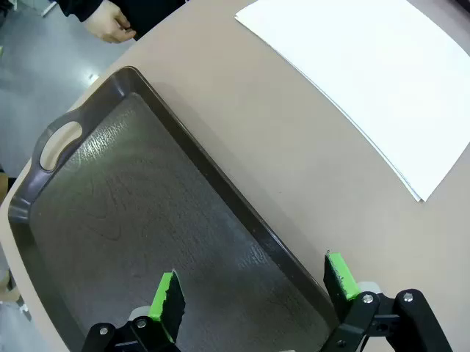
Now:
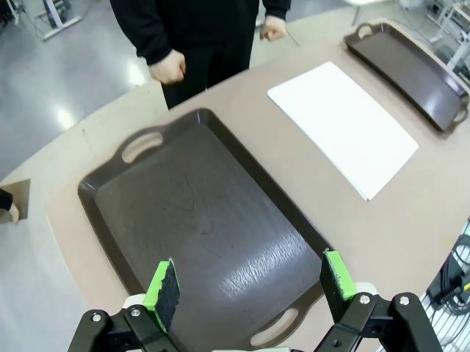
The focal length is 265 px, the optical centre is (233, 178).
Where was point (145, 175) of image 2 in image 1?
[67, 187]
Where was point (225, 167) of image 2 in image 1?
[163, 162]
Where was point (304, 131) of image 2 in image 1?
[303, 74]
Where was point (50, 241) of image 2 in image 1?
hidden
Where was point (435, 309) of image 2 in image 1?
out of view
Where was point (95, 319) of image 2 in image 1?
on the gripper
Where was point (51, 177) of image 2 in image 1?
hidden
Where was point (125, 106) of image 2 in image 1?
hidden
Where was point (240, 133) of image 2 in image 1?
[189, 96]
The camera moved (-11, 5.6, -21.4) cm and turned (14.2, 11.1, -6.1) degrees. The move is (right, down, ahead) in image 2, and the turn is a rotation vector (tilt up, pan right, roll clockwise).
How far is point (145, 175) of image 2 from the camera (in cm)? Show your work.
Match in image 1: (67, 187)
Lens distortion: too large to triangulate
Depth by eye ≈ 44.9 cm
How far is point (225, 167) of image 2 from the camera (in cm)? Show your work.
Match in image 1: (163, 162)
Lens distortion: small
Without the rotation = (163, 162) rotated by (-14.2, -11.1, 6.1) degrees = (102, 219)
Parallax in x = 102 - 225 = -123 px
Pixels from centre = 102 - 233 = -131 px
Depth = (focal length · move right - pixels from centre · move ahead) / parallax = (265 · (-11) - (-131) · (-21.4)) / (-123) = (-2915 - 2803.4) / (-123) = -5718.4 / (-123) = 46.5 cm
